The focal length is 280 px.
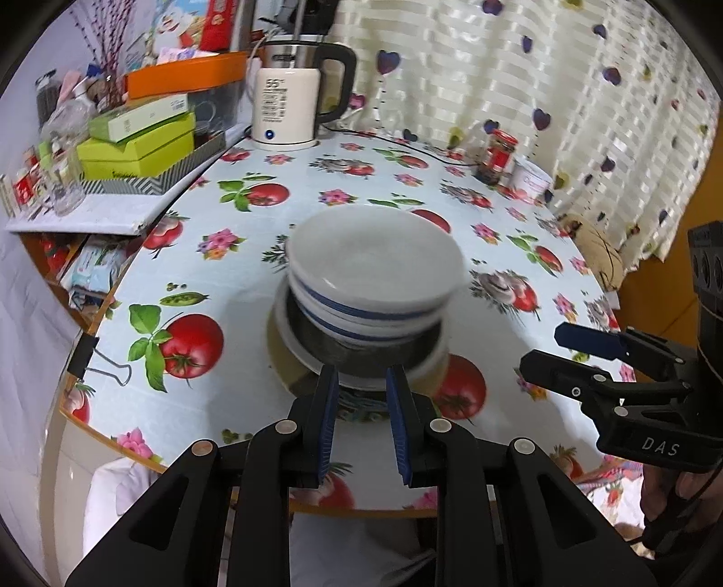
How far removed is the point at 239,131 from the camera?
1.824ft

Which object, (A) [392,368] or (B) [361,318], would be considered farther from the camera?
(B) [361,318]

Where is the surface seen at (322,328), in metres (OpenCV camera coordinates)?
(-0.022, 0.015, 0.161)

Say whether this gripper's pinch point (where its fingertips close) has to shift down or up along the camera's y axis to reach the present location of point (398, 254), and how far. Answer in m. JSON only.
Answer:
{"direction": "up", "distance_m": 0.069}

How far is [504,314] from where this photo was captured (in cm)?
30.9

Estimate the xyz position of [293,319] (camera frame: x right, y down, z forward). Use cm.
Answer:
(-4.6, 1.1, 18.9)

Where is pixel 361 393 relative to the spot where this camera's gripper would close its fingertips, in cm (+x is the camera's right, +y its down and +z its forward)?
(0.1, 3.0, 6.1)

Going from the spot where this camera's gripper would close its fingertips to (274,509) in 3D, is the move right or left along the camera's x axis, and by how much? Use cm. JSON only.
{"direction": "left", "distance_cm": 1.9}

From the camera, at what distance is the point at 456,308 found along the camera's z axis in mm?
299

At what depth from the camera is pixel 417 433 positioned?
7.7cm

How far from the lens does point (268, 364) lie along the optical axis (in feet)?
0.73

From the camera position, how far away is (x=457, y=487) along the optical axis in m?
0.05

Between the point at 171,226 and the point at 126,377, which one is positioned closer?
the point at 126,377

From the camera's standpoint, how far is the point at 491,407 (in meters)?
0.23

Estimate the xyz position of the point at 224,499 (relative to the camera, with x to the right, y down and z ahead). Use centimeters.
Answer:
(-3.9, 5.7, 5.8)

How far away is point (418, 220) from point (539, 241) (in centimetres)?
40.3

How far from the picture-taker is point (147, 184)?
1.075 ft

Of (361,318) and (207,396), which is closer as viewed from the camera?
(361,318)

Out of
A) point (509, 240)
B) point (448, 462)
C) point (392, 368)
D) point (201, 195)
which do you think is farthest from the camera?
point (509, 240)

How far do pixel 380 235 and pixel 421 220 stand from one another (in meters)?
0.03

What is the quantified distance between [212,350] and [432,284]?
0.19 meters

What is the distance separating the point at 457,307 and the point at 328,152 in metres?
0.41

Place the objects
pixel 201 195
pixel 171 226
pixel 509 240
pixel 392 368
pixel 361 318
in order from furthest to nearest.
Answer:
pixel 509 240, pixel 201 195, pixel 171 226, pixel 361 318, pixel 392 368

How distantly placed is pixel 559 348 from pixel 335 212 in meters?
0.32

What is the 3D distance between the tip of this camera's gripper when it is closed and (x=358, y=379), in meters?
0.03

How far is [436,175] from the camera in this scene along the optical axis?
20.91 inches

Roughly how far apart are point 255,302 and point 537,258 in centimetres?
44.9
